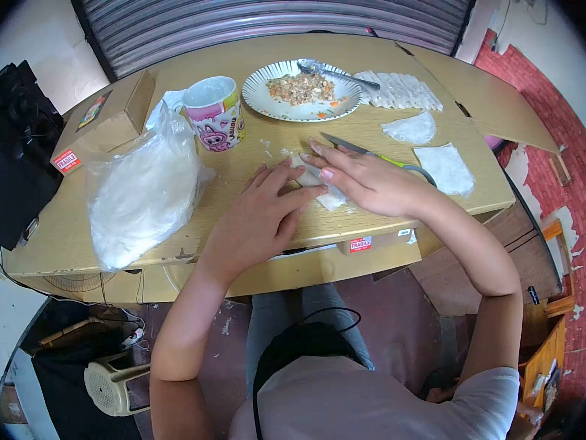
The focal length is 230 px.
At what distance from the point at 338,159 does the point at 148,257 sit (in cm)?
28.3

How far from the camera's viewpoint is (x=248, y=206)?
23.9 centimetres

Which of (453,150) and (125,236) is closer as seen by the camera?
(125,236)

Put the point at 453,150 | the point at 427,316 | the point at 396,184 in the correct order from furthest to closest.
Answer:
the point at 427,316
the point at 453,150
the point at 396,184

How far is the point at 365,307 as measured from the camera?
4.013ft

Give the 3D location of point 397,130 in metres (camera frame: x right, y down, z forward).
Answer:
(0.189, -0.163, 0.353)

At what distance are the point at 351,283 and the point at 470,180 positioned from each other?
1077 millimetres

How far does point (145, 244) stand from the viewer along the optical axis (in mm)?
255

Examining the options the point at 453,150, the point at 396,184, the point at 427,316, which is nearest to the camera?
the point at 396,184

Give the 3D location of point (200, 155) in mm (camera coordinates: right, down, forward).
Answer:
(-148, -104, 329)

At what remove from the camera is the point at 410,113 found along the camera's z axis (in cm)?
37.7

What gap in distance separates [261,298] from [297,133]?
564mm

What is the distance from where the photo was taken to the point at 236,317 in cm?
117.9

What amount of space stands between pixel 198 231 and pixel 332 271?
54.1 cm

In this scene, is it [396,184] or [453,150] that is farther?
[453,150]

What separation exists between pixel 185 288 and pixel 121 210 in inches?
6.36

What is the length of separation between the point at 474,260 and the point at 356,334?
440 millimetres

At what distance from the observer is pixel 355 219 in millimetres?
287

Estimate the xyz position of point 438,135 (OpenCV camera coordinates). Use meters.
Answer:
(0.292, -0.171, 0.358)

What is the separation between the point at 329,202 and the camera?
283 mm

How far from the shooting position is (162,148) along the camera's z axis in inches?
12.56

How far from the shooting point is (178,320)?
0.232m
